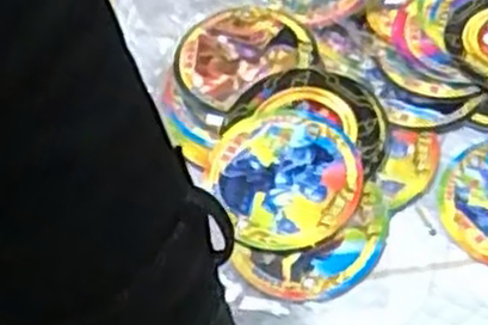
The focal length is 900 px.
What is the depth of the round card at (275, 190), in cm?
55.8
